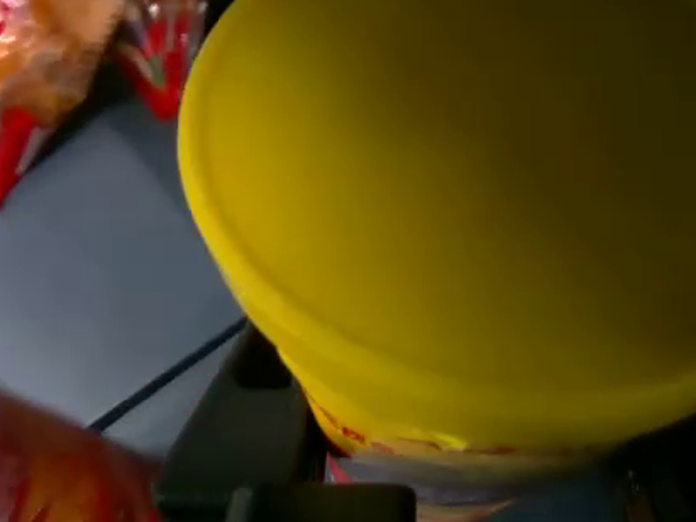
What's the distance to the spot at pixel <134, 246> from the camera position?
It's about 35.3 cm away.

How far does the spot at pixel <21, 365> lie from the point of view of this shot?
About 31.9 cm.

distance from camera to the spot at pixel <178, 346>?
The camera is 32.2 cm from the spot at pixel <178, 346>.

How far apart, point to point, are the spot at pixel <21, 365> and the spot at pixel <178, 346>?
It comes to 8.1 cm.

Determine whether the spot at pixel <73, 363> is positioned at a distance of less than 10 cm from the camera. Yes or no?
no

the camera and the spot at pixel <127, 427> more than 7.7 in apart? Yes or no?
yes

